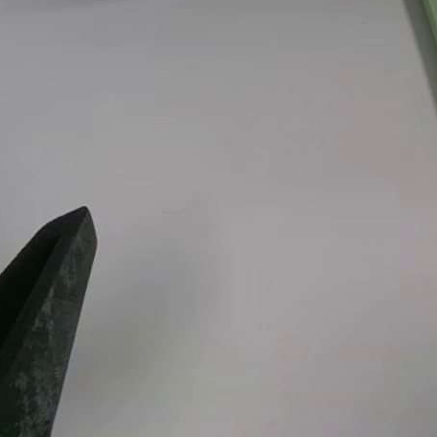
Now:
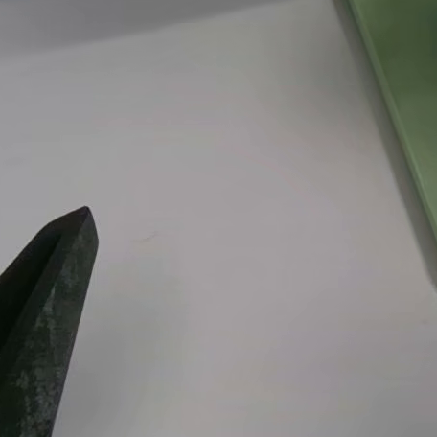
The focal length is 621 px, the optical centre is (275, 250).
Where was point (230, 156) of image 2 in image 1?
[273, 125]
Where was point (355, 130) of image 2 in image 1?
[409, 101]
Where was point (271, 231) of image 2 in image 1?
[314, 208]
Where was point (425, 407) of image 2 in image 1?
out of view
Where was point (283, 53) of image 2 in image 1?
[334, 13]
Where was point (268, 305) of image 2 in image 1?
[308, 287]
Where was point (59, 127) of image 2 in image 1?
[94, 89]
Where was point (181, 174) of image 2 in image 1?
[221, 143]
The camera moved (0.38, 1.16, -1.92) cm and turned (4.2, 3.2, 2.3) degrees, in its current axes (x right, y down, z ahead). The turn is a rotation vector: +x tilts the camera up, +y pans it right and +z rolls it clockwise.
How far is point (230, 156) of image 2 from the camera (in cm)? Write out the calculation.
Match in image 1: (273, 125)
Lens distortion: small
With the camera's turn undone = (273, 125) rotated by (-4.2, -3.2, -2.3) degrees = (234, 172)
Shift in y = 172 - 156 = 16 px
Pixels from centre = 172 - 250 = -78 px
Depth = (focal length · move down - pixels from centre · move ahead) / shift = (621 · 1.16 - (-78) · (-1.92)) / 16 = (720.36 - 149.76) / 16 = 570.6 / 16 = 35.7 cm
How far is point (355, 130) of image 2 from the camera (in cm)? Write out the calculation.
Match in image 1: (409, 101)
Lens distortion: small
With the camera's turn undone = (409, 101) rotated by (-4.2, -3.2, -2.3) degrees = (366, 145)
Shift in y = 145 - 130 = 15 px
Pixels from centre = 145 - 250 = -105 px
Depth = (focal length · move down - pixels from centre · move ahead) / shift = (621 · 1.16 - (-105) · (-1.92)) / 15 = (720.36 - 201.6) / 15 = 518.76 / 15 = 34.6 cm
